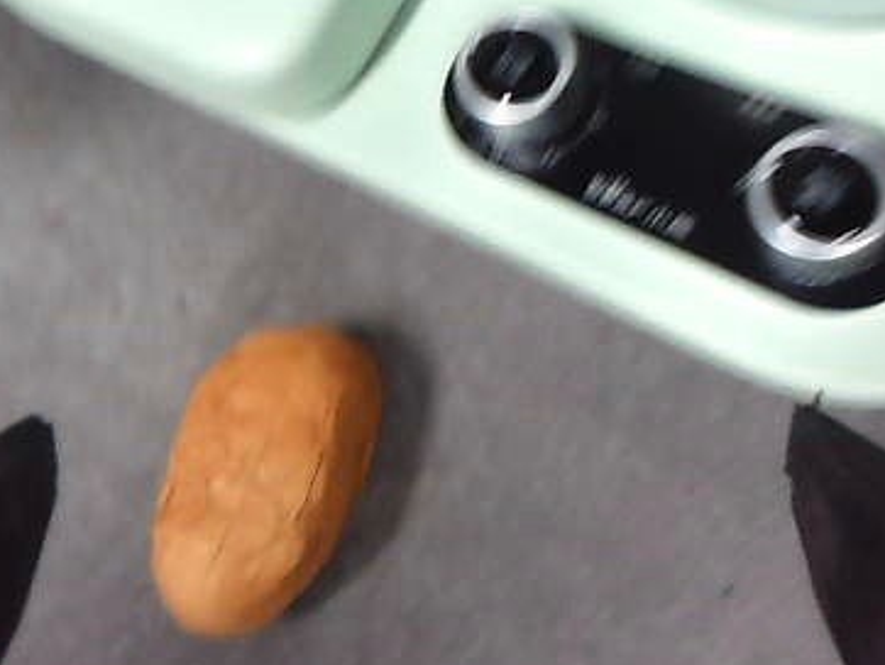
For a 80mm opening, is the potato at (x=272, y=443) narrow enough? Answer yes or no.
Yes
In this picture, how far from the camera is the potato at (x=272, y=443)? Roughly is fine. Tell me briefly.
Estimated at 311mm.
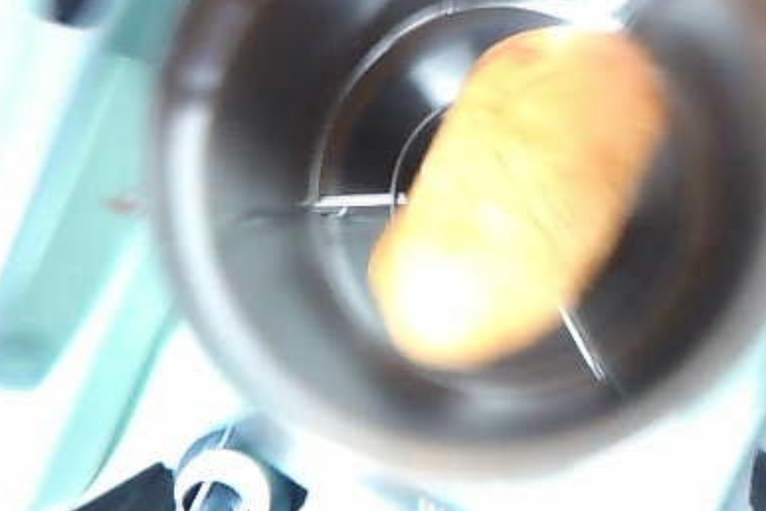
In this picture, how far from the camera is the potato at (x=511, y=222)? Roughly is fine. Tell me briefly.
Estimated at 203mm.
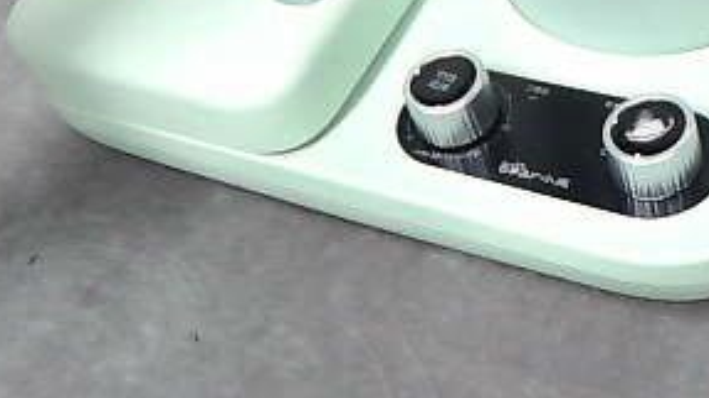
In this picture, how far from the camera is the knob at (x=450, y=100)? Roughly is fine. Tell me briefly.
Estimated at 421mm.
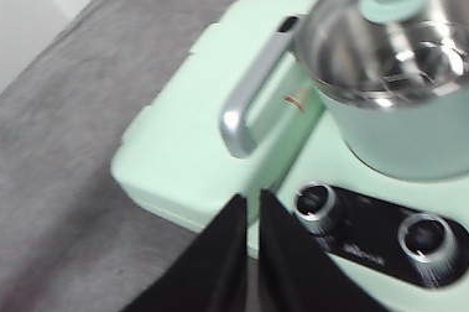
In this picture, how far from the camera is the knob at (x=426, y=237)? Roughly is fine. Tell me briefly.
Estimated at 351mm.
